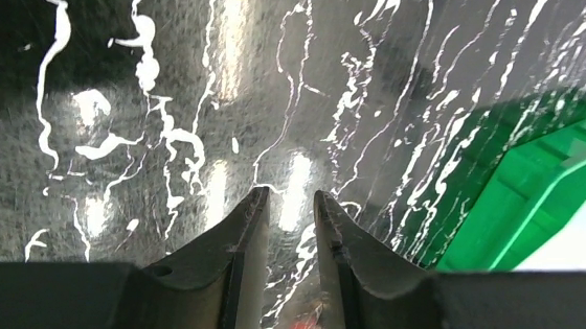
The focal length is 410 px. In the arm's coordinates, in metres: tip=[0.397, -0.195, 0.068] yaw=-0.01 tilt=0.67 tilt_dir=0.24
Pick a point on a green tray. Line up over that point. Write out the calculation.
Green tray: pixel (547, 177)
Spot straight below the gripper: (217, 122)
Offset right in the picture ≈ 0.336 m
Offset up in the picture ≈ -0.190 m
Picture right, in the arm's axes = (cos(yaw), sin(yaw)) = (cos(-0.01), sin(-0.01)) = (1.000, -0.010)
Picture up, in the arm's axes = (-sin(yaw), cos(yaw)) = (0.010, 1.000)
Move = offset right · picture right + offset up · picture up = 0.336 · (1.000, -0.010) + (-0.190) · (0.010, 1.000) = (0.334, -0.193) m
Target = tip + move = (0.397, -0.195) + (0.334, -0.193) = (0.731, -0.388) m
Distance to move = √(0.334² + (-0.193)²) = 0.386 m
Already lined up (within 0.02 m)? 0.386 ≥ 0.02, so no
